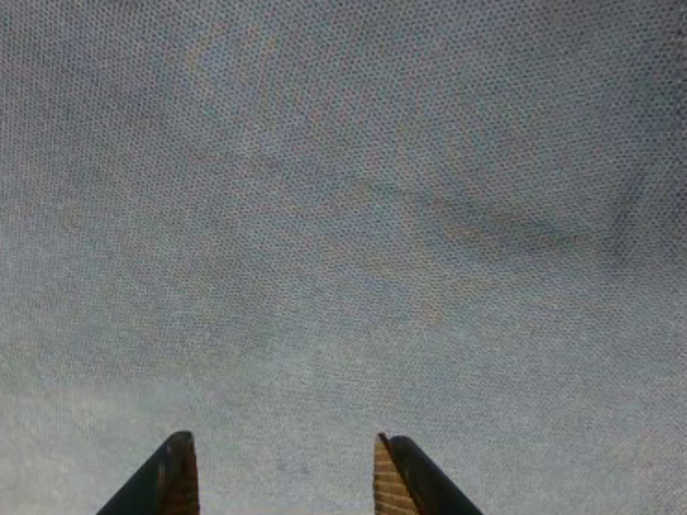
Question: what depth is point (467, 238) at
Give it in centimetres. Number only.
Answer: 14.5

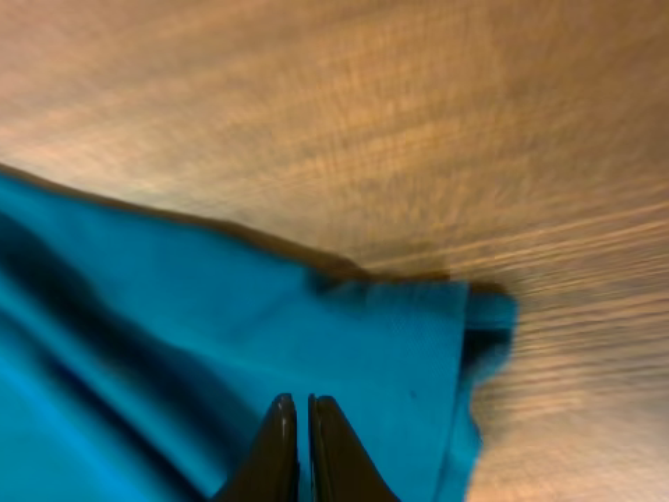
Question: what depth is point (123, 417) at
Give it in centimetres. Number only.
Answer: 18.9

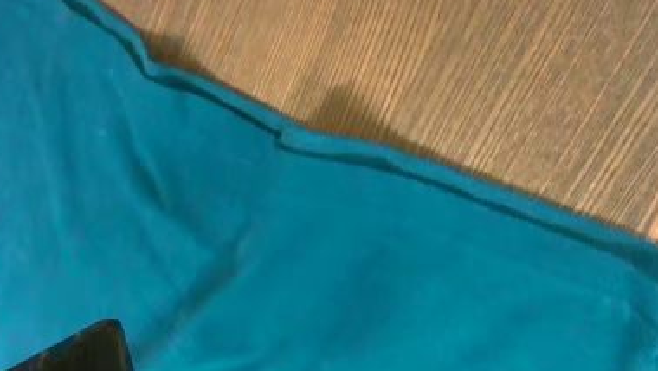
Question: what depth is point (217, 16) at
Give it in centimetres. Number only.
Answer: 30.8

